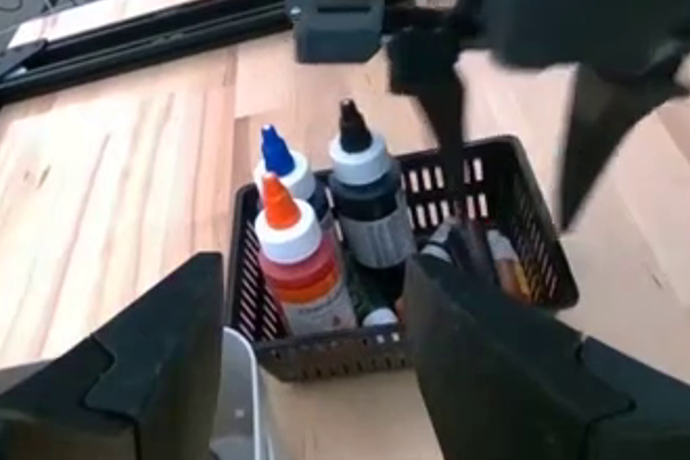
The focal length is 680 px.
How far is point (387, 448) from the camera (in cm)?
30.6
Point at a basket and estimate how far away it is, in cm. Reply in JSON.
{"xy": [346, 352], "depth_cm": 31.0}
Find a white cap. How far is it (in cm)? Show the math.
Location: (360, 166)
Endpoints: (334, 162), (388, 156)
Size in pixels = sqrt((388 - 334)^2 + (162 - 156)^2) = 54 px
Actual size ≈ 2.5 cm
Depth = focal length * actual size / size in pixels = 680 * 2.5 / 54 = 31.5 cm
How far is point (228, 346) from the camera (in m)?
0.28
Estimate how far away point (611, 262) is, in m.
0.34
